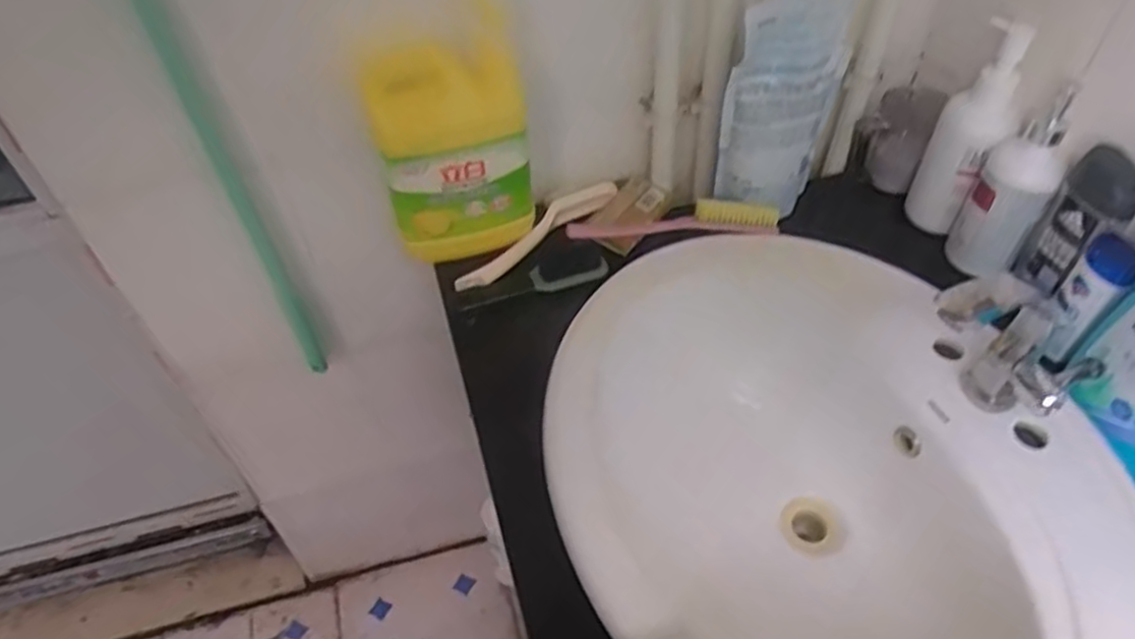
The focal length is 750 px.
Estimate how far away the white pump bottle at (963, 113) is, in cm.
74.9
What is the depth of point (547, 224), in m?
0.79
